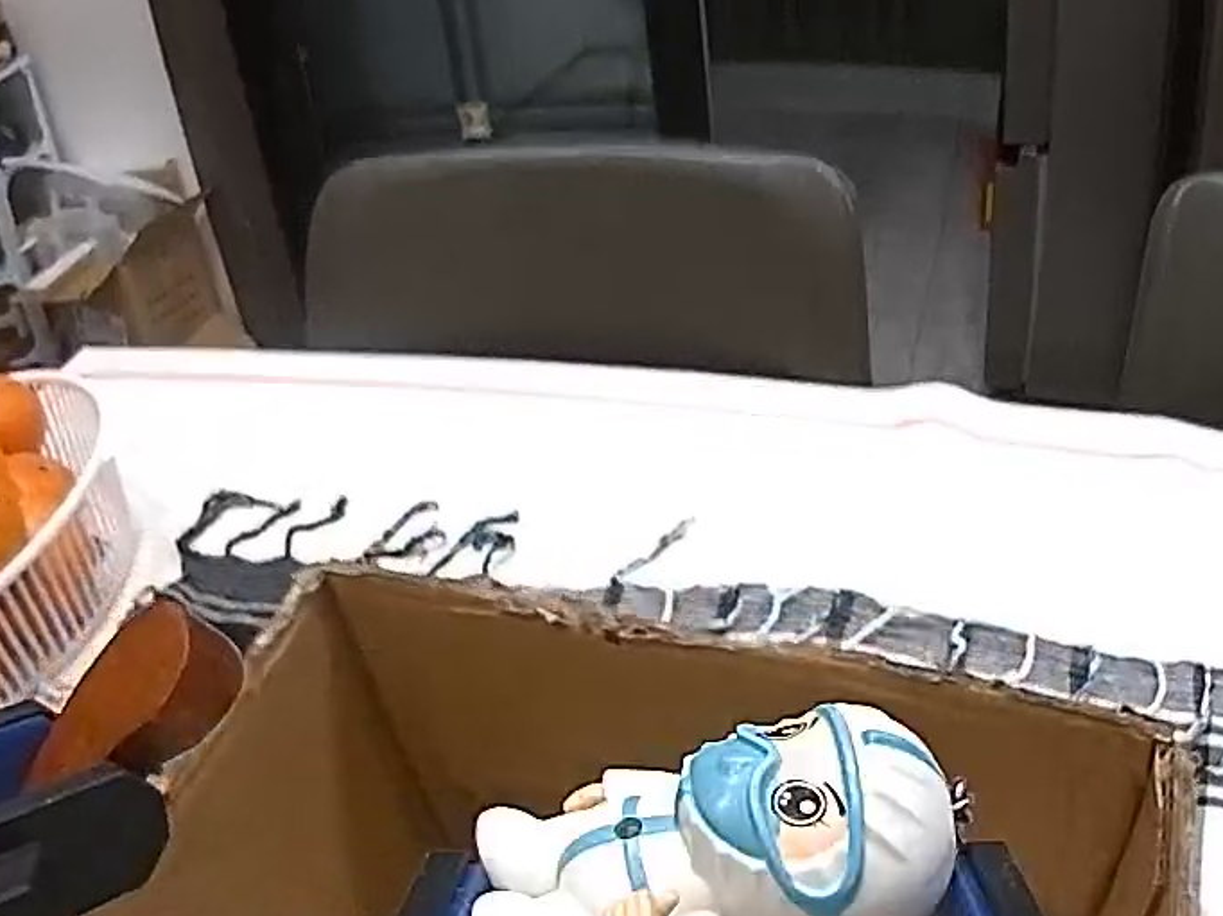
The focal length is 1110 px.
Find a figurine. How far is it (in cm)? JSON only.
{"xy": [807, 839], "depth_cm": 10.3}
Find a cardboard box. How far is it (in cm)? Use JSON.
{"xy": [400, 701], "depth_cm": 32.7}
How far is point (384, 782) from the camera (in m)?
0.338
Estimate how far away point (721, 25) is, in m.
3.050
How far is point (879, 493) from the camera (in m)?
0.540
